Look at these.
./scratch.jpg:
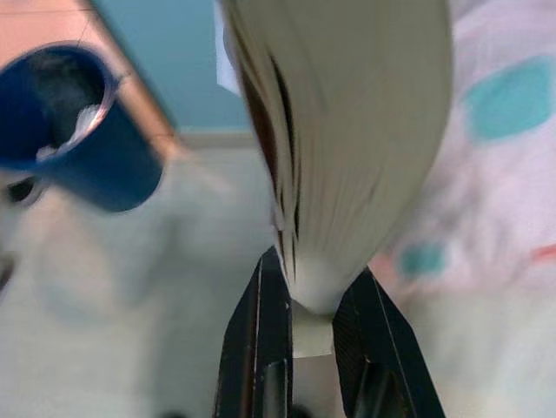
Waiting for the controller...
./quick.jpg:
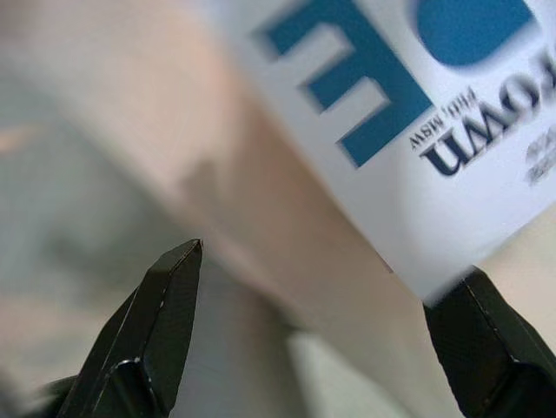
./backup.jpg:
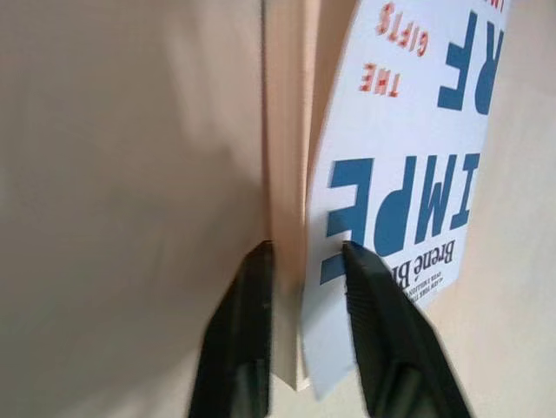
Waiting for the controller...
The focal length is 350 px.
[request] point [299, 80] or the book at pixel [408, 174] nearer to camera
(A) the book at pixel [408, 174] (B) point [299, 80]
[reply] (B) point [299, 80]
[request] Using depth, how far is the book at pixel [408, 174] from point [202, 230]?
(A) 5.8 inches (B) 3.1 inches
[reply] (B) 3.1 inches
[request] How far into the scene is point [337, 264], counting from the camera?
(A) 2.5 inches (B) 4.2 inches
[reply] (B) 4.2 inches
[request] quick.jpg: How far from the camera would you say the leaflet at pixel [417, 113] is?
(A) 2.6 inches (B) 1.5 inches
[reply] (A) 2.6 inches
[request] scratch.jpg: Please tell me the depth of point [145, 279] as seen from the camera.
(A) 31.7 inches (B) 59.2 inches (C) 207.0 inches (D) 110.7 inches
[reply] (A) 31.7 inches
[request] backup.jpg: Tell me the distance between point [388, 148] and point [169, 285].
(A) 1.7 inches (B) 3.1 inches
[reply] (B) 3.1 inches
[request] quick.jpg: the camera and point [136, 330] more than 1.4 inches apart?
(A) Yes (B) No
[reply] (A) Yes
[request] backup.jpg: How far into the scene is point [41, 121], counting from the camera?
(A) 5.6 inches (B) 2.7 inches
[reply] (B) 2.7 inches
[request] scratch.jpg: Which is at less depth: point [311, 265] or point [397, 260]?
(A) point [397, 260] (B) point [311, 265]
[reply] (B) point [311, 265]
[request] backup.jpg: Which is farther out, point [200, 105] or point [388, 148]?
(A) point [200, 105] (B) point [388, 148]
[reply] (B) point [388, 148]
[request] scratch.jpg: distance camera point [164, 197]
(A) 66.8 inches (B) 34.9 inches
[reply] (B) 34.9 inches
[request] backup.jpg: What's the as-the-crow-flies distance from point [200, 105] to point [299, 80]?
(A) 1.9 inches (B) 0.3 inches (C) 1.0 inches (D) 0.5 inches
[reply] (C) 1.0 inches
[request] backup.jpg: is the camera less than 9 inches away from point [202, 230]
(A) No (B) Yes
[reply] (B) Yes
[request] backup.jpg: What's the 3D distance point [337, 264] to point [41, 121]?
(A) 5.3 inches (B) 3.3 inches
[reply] (B) 3.3 inches
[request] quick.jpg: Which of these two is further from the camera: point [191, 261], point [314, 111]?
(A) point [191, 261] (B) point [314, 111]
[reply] (A) point [191, 261]
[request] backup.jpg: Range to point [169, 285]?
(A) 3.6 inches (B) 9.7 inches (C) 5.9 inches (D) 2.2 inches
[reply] (A) 3.6 inches
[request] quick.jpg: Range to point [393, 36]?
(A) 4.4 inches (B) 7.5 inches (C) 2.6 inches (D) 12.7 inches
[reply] (C) 2.6 inches
